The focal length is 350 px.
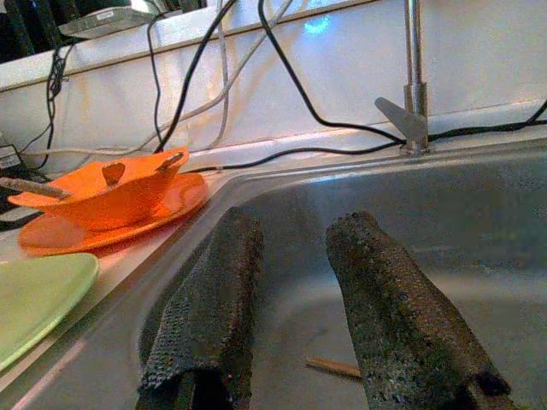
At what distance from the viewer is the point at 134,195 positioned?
35.6 cm

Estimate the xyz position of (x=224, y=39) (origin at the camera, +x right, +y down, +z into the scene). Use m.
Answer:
(-0.068, -0.232, 0.492)

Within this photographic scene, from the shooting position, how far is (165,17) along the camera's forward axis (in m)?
0.500

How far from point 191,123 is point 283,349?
35.8cm

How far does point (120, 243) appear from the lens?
1.127 ft

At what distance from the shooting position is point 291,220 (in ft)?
1.465

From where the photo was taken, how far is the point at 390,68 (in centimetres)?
46.4

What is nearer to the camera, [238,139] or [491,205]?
[491,205]

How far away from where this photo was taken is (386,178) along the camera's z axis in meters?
0.423

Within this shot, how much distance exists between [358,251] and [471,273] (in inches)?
16.78

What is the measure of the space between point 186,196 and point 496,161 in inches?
14.30

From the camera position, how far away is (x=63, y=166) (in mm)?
632

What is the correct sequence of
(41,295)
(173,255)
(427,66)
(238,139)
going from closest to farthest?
(41,295), (173,255), (427,66), (238,139)

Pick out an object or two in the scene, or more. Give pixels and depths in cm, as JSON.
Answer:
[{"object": "orange plate", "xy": [111, 219], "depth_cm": 36.2}, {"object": "small stick-like scrap", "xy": [332, 366], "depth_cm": 36.8}]

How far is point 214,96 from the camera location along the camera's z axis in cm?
51.7

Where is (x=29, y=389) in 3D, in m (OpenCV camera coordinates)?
(-0.121, 0.095, 0.171)

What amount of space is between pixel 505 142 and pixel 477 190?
0.275 ft

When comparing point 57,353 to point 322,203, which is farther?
point 322,203
